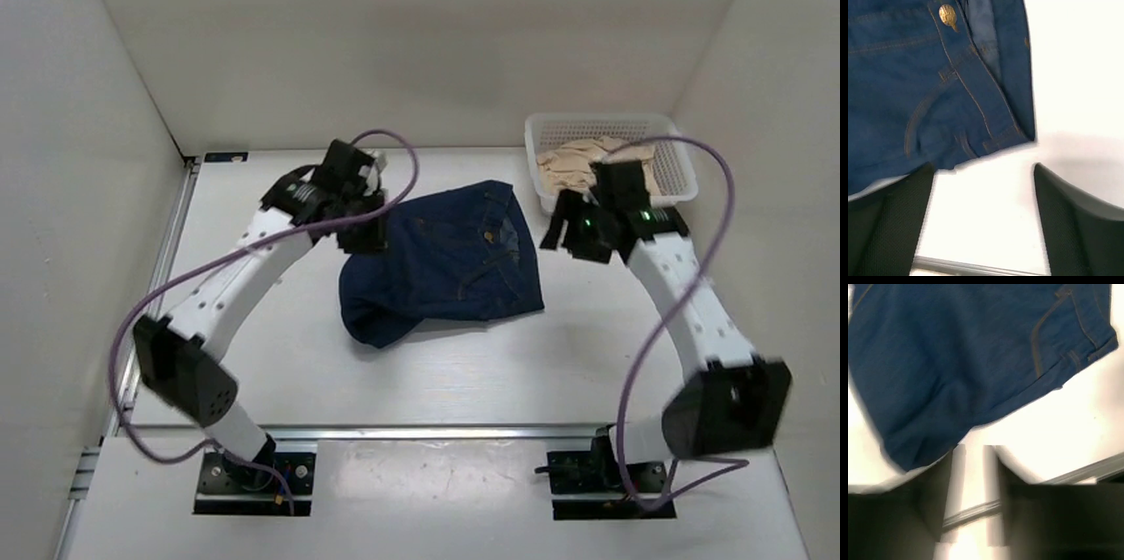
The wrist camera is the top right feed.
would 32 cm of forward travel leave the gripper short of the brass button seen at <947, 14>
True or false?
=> False.
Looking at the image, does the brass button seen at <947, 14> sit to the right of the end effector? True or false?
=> False.
